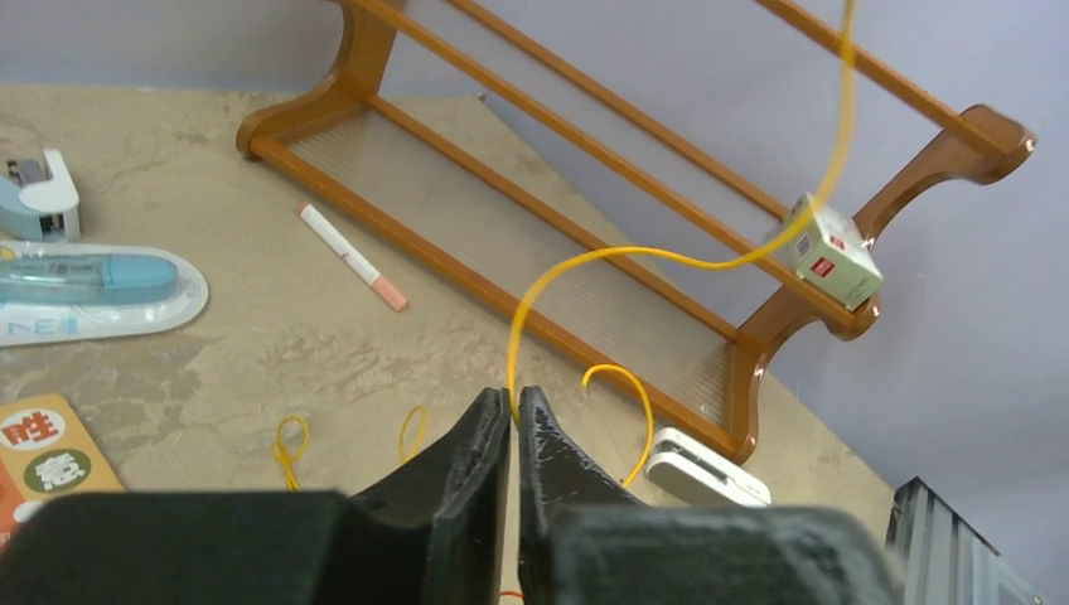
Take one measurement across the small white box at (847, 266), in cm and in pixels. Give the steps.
Real size ≈ 6.9 cm
Edge pixels: (803, 229), (876, 291)
Size in pixels = √((876 - 803)² + (291 - 229)²) = 96 px
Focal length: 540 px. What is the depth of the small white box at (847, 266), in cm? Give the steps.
Depth = focal length · real size / size in pixels = 540 · 6.9 / 96 = 38.8 cm
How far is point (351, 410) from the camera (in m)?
0.338
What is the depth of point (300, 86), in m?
0.562
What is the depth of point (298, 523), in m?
0.032
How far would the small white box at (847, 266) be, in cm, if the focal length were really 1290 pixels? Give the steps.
Depth = focal length · real size / size in pixels = 1290 · 6.9 / 96 = 92.7 cm
